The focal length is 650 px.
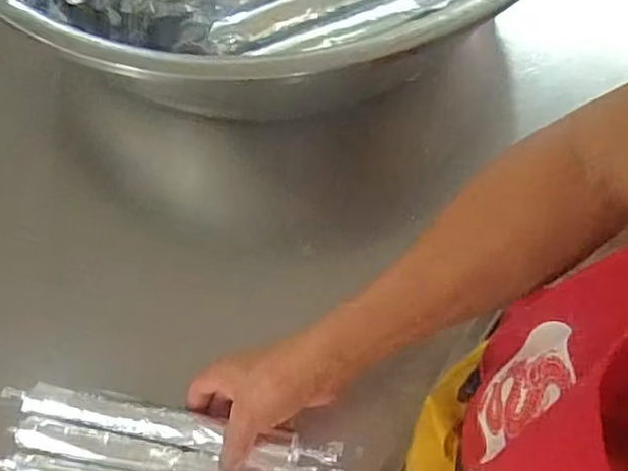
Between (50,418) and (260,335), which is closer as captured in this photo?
(50,418)

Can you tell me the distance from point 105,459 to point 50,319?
1.292ft

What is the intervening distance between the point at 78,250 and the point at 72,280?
46 mm

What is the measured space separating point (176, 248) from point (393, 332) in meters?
0.501

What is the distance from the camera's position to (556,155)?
0.410 metres

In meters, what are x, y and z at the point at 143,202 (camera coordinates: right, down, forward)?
(-0.227, -0.044, 0.854)

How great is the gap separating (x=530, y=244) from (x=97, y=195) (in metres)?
0.591

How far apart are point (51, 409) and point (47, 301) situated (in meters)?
0.352

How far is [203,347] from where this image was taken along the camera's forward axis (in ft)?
3.108

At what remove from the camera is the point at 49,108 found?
0.760 meters

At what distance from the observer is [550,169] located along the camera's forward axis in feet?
1.344

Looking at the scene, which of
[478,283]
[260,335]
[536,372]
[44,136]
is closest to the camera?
[536,372]

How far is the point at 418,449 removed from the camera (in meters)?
0.504

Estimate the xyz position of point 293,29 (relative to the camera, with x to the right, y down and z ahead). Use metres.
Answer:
(-0.019, -0.180, 0.571)

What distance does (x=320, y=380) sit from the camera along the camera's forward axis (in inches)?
18.43

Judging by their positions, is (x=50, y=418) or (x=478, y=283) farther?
(x=50, y=418)

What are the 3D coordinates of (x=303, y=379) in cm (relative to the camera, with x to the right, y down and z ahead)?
(-0.8, 10.2, 46.3)

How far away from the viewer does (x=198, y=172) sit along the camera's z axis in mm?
835

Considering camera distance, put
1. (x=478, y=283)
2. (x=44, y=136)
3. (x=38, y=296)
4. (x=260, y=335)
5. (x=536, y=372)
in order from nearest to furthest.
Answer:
1. (x=536, y=372)
2. (x=478, y=283)
3. (x=44, y=136)
4. (x=38, y=296)
5. (x=260, y=335)

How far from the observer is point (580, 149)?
406mm

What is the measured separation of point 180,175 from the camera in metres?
0.838

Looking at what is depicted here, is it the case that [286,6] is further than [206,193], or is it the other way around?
[206,193]

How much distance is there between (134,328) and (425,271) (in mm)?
587
